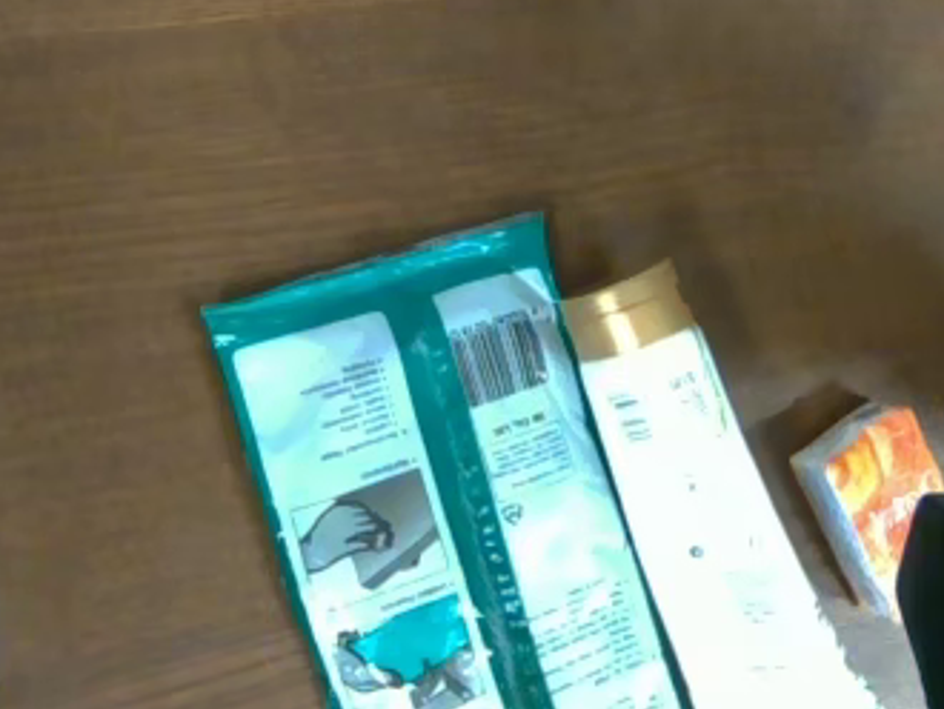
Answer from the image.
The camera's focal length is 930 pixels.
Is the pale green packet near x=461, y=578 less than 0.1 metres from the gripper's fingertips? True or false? False.
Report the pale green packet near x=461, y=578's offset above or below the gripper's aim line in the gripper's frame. 0.202 metres down.
